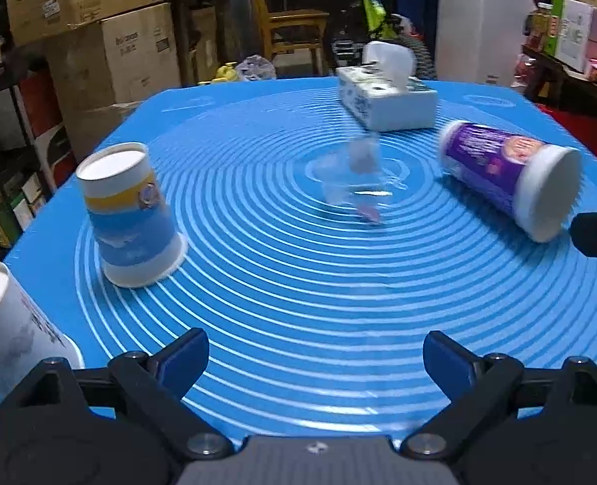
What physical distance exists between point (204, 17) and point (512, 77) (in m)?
1.314

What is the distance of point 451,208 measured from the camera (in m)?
0.293

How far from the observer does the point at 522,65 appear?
1092 millimetres

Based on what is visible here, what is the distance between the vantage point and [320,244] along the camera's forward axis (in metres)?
0.267

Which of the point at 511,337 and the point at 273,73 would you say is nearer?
the point at 511,337

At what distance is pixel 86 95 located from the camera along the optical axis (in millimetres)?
866

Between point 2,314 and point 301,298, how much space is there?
172mm

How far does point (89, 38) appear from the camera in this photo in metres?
0.753

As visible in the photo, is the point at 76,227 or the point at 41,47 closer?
the point at 76,227

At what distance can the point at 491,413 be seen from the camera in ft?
0.217

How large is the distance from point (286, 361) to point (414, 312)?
0.268 ft

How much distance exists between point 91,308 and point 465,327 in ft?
0.794

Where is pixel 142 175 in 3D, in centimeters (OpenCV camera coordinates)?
(-9.7, -4.1, 21.5)

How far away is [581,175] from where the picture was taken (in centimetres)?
23.0

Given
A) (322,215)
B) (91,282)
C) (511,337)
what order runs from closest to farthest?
(511,337), (91,282), (322,215)

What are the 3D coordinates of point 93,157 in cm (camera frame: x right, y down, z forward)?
(-13.9, -5.8, 22.2)

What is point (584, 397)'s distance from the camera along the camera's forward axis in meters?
0.069
